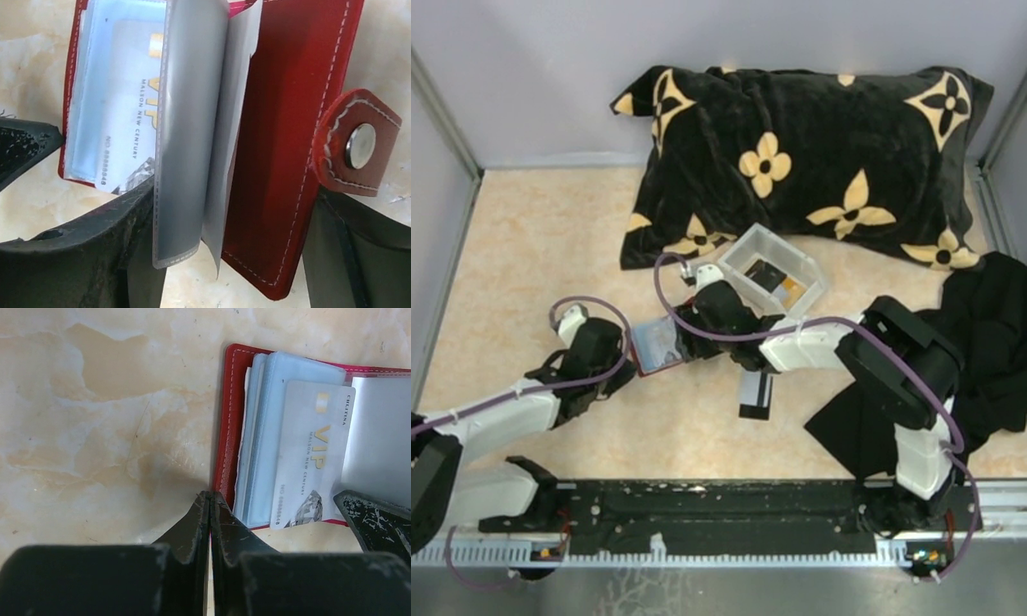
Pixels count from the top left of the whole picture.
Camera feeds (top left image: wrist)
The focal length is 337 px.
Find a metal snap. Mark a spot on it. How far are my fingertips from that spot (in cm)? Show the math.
Where the fingertips would meet: pixel (237, 170), depth: about 14.9 cm
Metal snap: pixel (355, 144), depth: about 9.8 cm
Forward = object depth - fingertip depth = 9.8 - 14.9 = -5.1 cm
Right of the fingertips: about 3.6 cm
Down from the fingertips: about -1.4 cm
Distance = sqrt(forward^2 + right^2 + down^2) = sqrt((-5.1)^2 + 3.6^2 + (-1.4)^2) = 6.4 cm
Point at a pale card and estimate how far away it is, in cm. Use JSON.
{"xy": [125, 114], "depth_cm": 16.3}
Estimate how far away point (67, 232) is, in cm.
7.7
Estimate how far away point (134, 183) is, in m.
0.163
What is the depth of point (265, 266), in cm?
12.1
